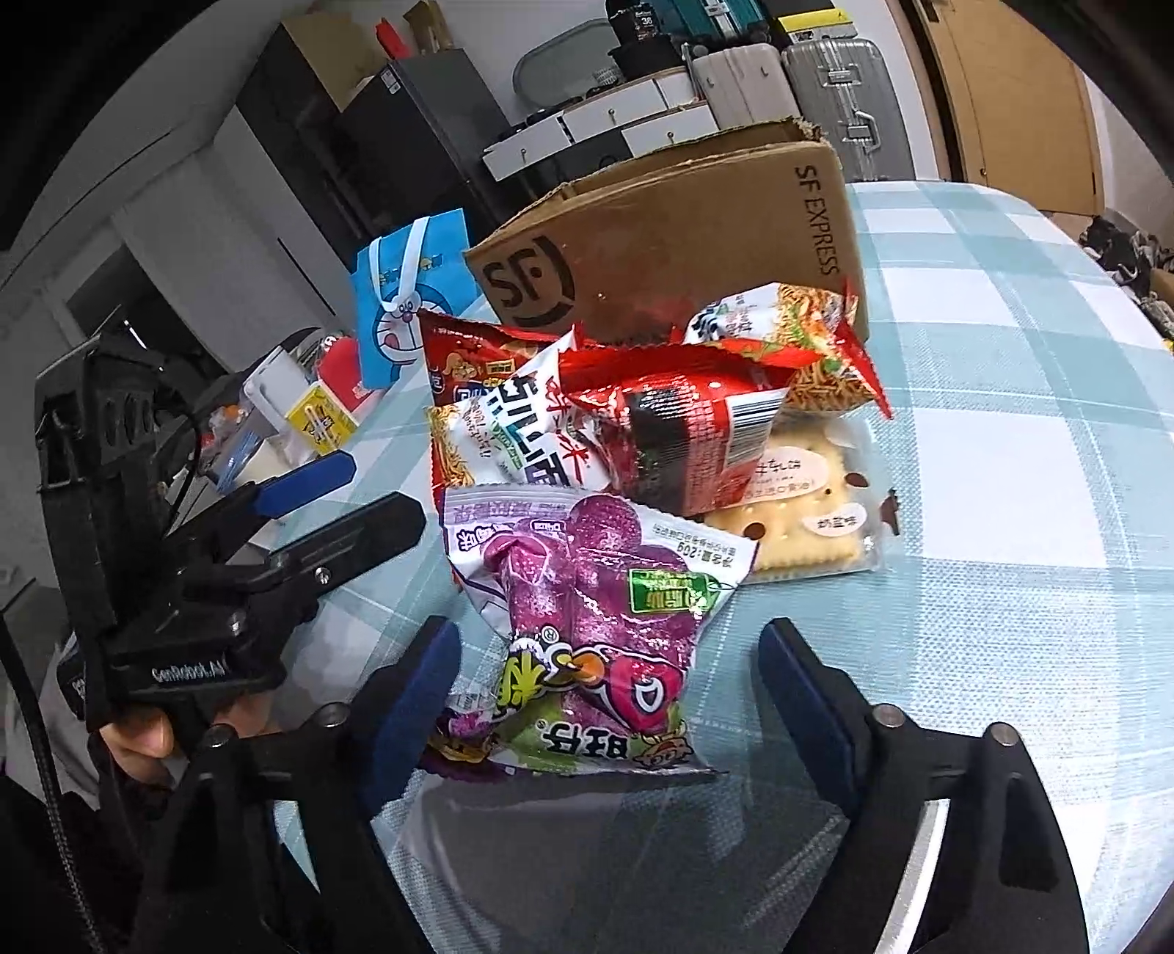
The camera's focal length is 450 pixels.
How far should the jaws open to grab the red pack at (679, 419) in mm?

About 62 mm.

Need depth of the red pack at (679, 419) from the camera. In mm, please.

About 119 mm.

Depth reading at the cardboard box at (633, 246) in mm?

About 203 mm.

